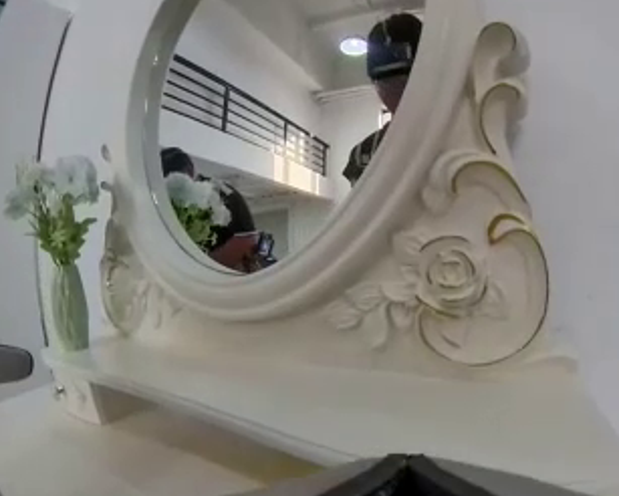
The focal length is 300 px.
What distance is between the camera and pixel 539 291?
19.0 centimetres

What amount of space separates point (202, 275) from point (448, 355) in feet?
0.98

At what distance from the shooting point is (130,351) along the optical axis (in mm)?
420

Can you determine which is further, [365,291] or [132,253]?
[132,253]

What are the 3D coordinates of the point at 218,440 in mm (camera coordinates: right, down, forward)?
(-118, 216, 320)

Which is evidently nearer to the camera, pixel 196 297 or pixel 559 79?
pixel 559 79

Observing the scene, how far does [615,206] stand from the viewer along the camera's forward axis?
0.601 ft

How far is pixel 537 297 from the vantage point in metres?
0.19

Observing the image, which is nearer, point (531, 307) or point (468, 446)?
point (468, 446)

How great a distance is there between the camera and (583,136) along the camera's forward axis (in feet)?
0.65

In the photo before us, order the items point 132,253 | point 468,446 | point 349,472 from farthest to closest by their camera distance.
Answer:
point 132,253
point 468,446
point 349,472

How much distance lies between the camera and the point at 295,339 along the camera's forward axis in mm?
317

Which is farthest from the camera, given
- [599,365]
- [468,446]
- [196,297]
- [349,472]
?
[196,297]

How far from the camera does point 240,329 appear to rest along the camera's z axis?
0.36 m

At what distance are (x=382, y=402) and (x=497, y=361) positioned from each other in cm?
10.4

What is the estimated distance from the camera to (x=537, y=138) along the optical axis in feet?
0.76

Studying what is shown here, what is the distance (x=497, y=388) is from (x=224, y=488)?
0.876ft

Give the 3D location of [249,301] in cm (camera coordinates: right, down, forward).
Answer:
(-6.6, 5.6, 33.3)

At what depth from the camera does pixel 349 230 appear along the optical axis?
26.9 cm

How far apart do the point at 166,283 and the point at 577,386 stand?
47.9 cm

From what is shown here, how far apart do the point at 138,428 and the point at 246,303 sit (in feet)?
0.78

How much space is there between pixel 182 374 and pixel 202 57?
15.661ft

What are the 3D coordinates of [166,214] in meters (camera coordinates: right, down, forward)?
(-0.218, -0.053, 0.475)
